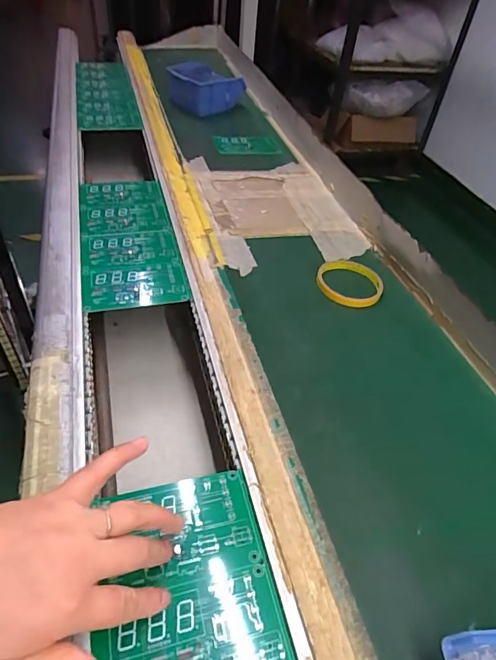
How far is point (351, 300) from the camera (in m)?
0.56
